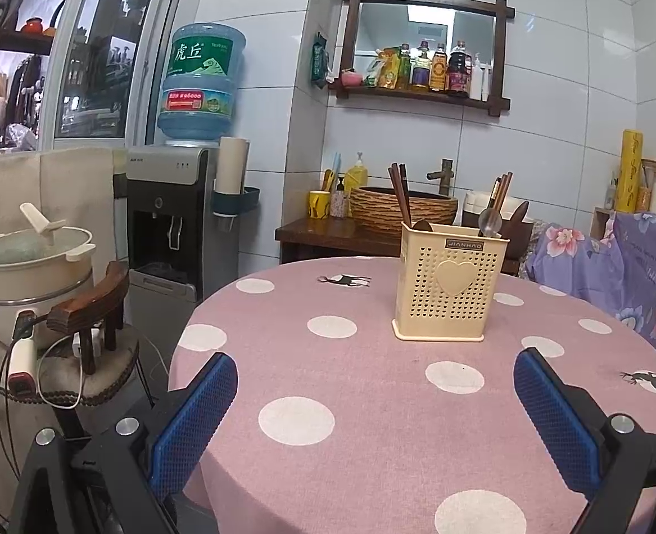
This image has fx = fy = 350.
The estimated depth of the spot at pixel (249, 224) from the camera is 1236mm.
Seen from the camera, the spot at pixel (516, 416) lies at a depth of 301mm.
The estimated depth of the spot at pixel (166, 239) from the camera is 1042mm.
The distance separating the spot at pixel (429, 173) and the spot at pixel (249, 224) is roughly 714mm.
The spot at pixel (414, 290) lies at a distance from the spot at pixel (614, 221) of about 1191mm.
The spot at pixel (414, 290) appears at a camera distance of 448mm.
Going straight from the spot at pixel (342, 162) to the spot at pixel (166, 239) covers 832mm.
